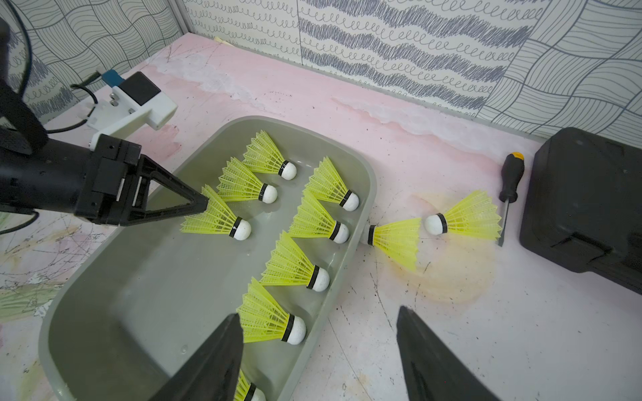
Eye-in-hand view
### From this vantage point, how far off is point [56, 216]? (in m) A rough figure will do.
0.35 metres

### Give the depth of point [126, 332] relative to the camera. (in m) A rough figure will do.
0.26 metres

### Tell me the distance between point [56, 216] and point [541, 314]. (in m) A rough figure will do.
0.68 metres

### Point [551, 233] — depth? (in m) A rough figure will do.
0.26 metres

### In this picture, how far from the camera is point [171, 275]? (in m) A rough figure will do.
0.30 metres

